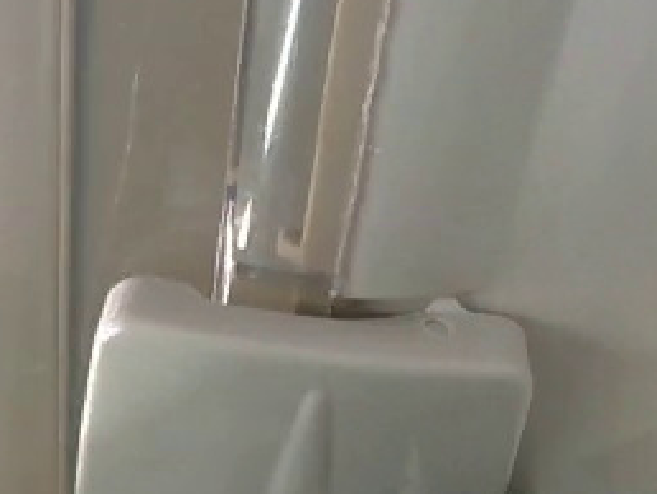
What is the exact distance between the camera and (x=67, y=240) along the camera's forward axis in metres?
0.125

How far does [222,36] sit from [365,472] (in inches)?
2.06

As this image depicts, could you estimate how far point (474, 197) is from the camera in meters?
0.116

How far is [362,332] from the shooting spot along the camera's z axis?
0.380 ft

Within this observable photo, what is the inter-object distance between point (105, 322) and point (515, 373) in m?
0.047

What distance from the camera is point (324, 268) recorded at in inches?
4.75

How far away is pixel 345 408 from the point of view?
11.3 centimetres

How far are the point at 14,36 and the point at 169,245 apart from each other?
0.097 feet

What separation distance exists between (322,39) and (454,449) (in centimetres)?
4.9

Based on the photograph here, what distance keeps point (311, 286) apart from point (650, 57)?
45 millimetres

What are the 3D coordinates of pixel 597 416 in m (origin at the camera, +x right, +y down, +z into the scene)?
(0.034, 0.022, 0.127)

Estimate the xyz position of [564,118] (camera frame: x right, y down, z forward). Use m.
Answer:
(0.025, -0.013, 0.112)

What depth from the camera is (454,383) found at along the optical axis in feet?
0.372

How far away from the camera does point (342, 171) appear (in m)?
0.116

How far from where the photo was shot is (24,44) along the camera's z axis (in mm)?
118

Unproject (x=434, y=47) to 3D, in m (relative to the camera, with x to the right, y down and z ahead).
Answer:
(0.011, -0.021, 0.111)

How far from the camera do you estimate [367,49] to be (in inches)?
4.42

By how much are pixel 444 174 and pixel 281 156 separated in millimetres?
19
